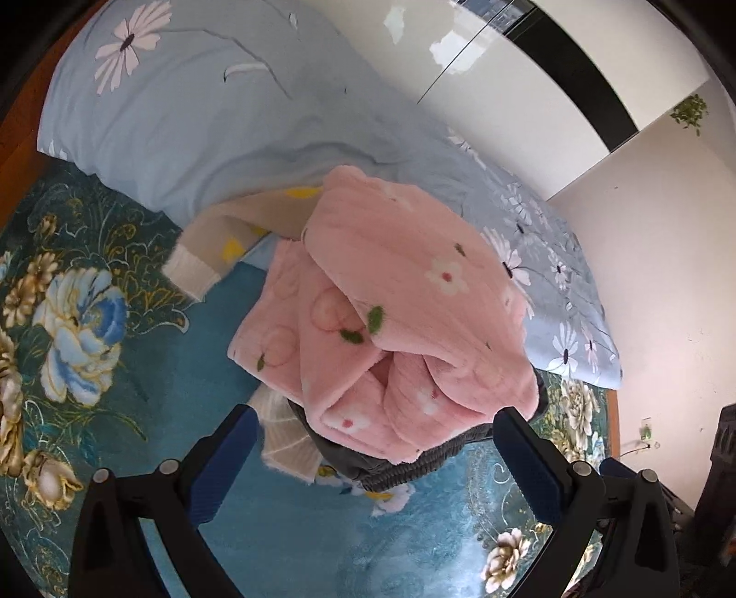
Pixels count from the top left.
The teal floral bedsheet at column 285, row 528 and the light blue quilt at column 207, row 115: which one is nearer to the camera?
The teal floral bedsheet is in front.
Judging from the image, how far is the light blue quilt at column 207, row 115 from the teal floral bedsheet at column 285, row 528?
About 57.4 centimetres.
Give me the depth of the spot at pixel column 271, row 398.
It's about 27.7 centimetres away.
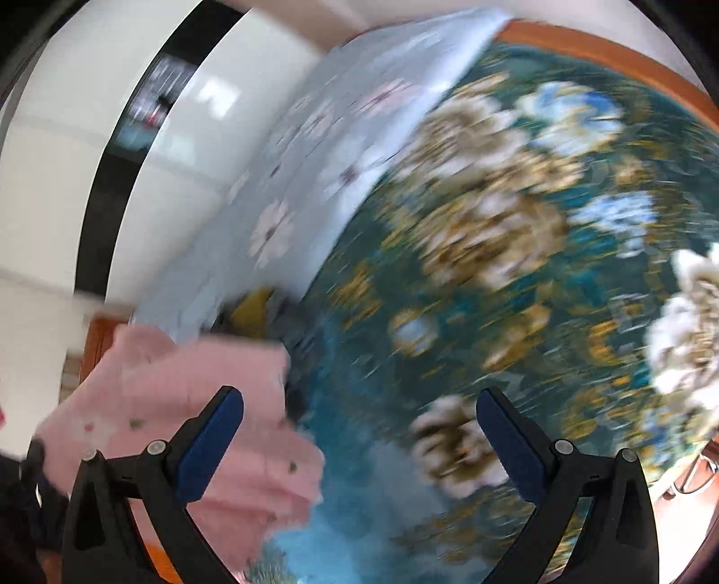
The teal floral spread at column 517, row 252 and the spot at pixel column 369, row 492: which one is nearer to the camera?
The teal floral spread at column 517, row 252 is in front.
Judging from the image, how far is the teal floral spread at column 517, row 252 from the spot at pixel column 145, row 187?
About 164.0 centimetres.
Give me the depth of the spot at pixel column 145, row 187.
It's about 104.5 centimetres away.
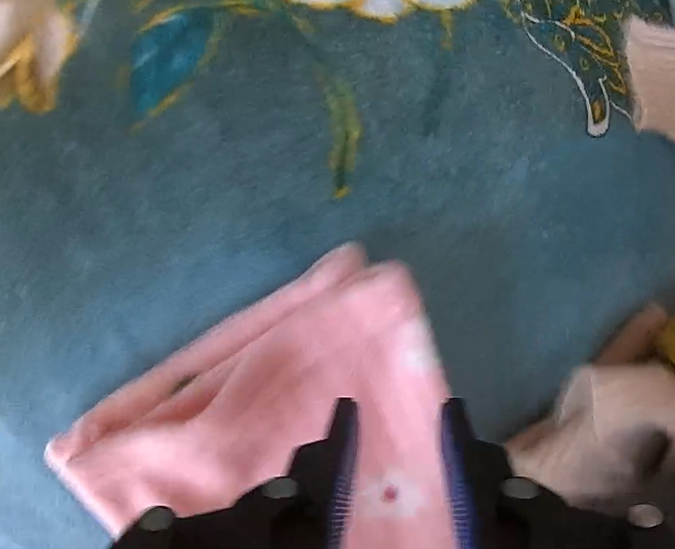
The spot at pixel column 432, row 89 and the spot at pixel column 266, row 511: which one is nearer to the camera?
The spot at pixel column 266, row 511 is in front.
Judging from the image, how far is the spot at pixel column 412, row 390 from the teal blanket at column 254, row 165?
About 10.7 centimetres.
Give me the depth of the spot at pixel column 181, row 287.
It's about 14.6 centimetres away.
